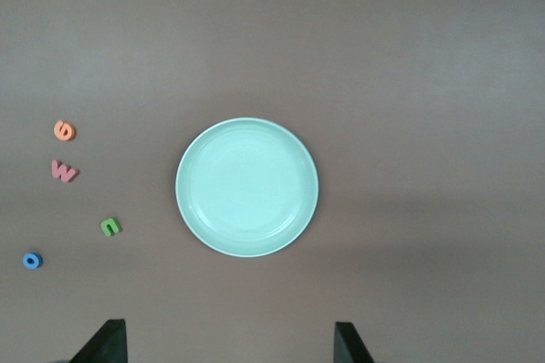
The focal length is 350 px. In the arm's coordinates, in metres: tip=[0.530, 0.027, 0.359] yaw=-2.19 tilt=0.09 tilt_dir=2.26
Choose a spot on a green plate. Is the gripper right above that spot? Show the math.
Green plate: pixel (246, 188)
Going straight down, the gripper lands at: (252, 192)
Error right in the picture ~ -0.009 m
Error up in the picture ~ 0.006 m
Picture right, in the arm's axes = (cos(yaw), sin(yaw)) = (cos(-2.19), sin(-2.19)) = (-0.580, -0.814)
Picture up, in the arm's axes = (-sin(yaw), cos(yaw)) = (0.814, -0.580)
Move = error right * picture right + error up * picture up = -0.009 * (-0.580, -0.814) + 0.006 * (0.814, -0.580) = (0.010, 0.004) m
Goal = tip + move = (0.530, 0.027) + (0.010, 0.004) = (0.540, 0.031) m
Length of the move = sqrt(0.010**2 + 0.004**2) = 0.011 m
Lined up (within 0.02 m)? 0.011 < 0.02, so yes
